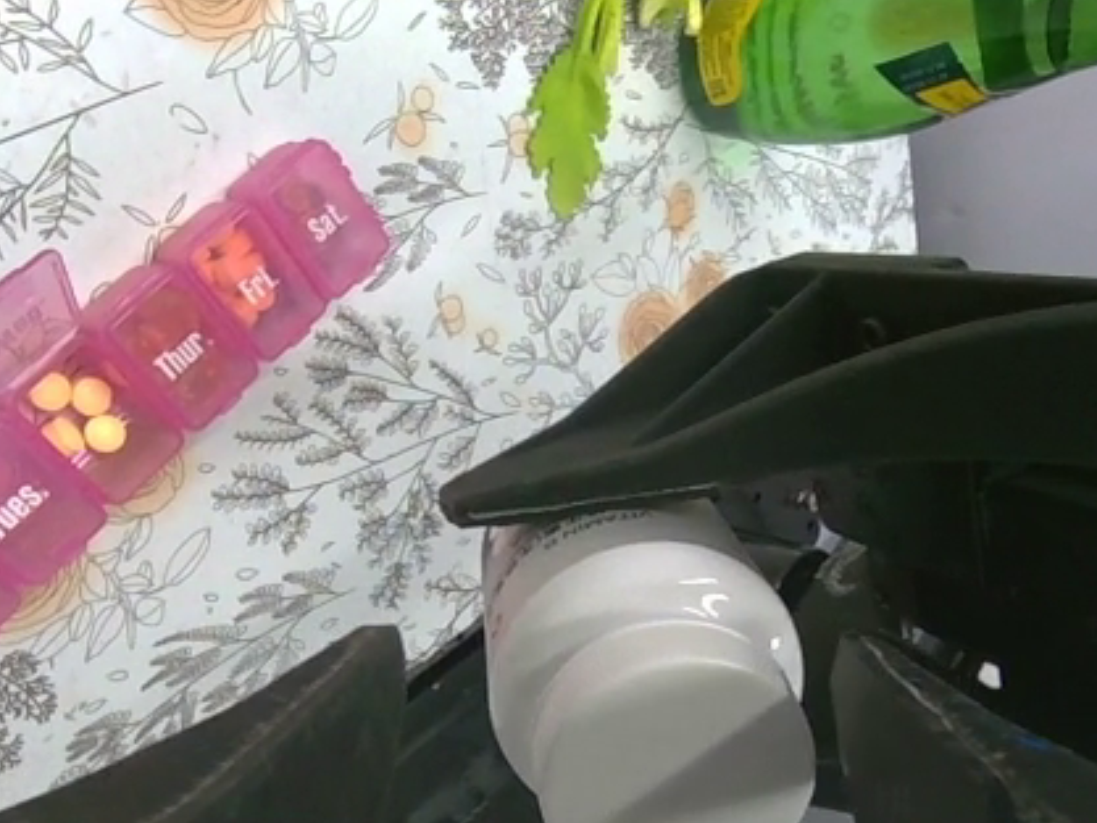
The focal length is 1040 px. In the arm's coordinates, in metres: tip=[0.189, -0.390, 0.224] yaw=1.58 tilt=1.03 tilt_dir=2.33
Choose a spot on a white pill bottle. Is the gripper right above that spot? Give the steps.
White pill bottle: at (643, 648)
Where the gripper would land: (617, 657)
Error right in the picture ≈ -0.006 m, ignoring height (the point only appears right of the landing spot because of the viewpoint)
Error up in the picture ≈ 0.005 m
Picture right, in the arm's axes = (cos(yaw), sin(yaw)) = (cos(1.58), sin(1.58)) = (-0.009, 1.000)
Picture up, in the arm's axes = (-sin(yaw), cos(yaw)) = (-1.000, -0.009)
Move = error right · picture right + error up · picture up = -0.006 · (-0.009, 1.000) + 0.005 · (-1.000, -0.009) = (-0.005, -0.006) m
Goal = tip + move = (0.189, -0.390) + (-0.005, -0.006) = (0.184, -0.396) m
Length of the move = √((-0.005)² + (-0.006)²) = 0.008 m
Lined up (within 0.02 m)? 0.008 < 0.02, so yes
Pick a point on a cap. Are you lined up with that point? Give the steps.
Cap: at (674, 758)
Where the gripper would land: (617, 657)
Error right in the picture ≈ -0.005 m, ignoring height (the point only appears right of the landing spot because of the viewpoint)
Error up in the picture ≈ -0.010 m
Picture right, in the arm's axes = (cos(yaw), sin(yaw)) = (cos(1.58), sin(1.58)) = (-0.009, 1.000)
Picture up, in the arm's axes = (-sin(yaw), cos(yaw)) = (-1.000, -0.009)
Move = error right · picture right + error up · picture up = -0.005 · (-0.009, 1.000) + (-0.010) · (-1.000, -0.009) = (0.010, -0.005) m
Goal = tip + move = (0.189, -0.390) + (0.010, -0.005) = (0.199, -0.395) m
Length of the move = √(0.010² + (-0.005)²) = 0.011 m
Lined up (within 0.02 m)? 0.011 < 0.02, so yes
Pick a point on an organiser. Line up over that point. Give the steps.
Organiser: at (1, 498)
Where the gripper would land: (617, 657)
Error right in the picture ≈ -0.018 m
Error up in the picture ≈ 0.001 m
Picture right, in the arm's axes = (cos(yaw), sin(yaw)) = (cos(1.58), sin(1.58)) = (-0.009, 1.000)
Picture up, in the arm's axes = (-sin(yaw), cos(yaw)) = (-1.000, -0.009)
Move = error right · picture right + error up · picture up = -0.018 · (-0.009, 1.000) + 0.001 · (-1.000, -0.009) = (-0.001, -0.018) m
Goal = tip + move = (0.189, -0.390) + (-0.001, -0.018) = (0.188, -0.408) m
Length of the move = √((-0.001)² + (-0.018)²) = 0.018 m
Lined up already (within 0.02 m)? 0.018 < 0.02, so yes
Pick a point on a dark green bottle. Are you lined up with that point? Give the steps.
Dark green bottle: at (872, 43)
Where the gripper would land: (617, 657)
Error right in the picture ≈ 0.250 m
Error up in the picture ≈ 0.133 m
Picture right, in the arm's axes = (cos(yaw), sin(yaw)) = (cos(1.58), sin(1.58)) = (-0.009, 1.000)
Picture up, in the arm's axes = (-sin(yaw), cos(yaw)) = (-1.000, -0.009)
Move = error right · picture right + error up · picture up = 0.250 · (-0.009, 1.000) + 0.133 · (-1.000, -0.009) = (-0.135, 0.249) m
Goal = tip + move = (0.189, -0.390) + (-0.135, 0.249) = (0.054, -0.141) m
Length of the move = √((-0.135)² + 0.249²) = 0.283 m
Lined up (within 0.02 m)? 0.283 ≥ 0.02, so no
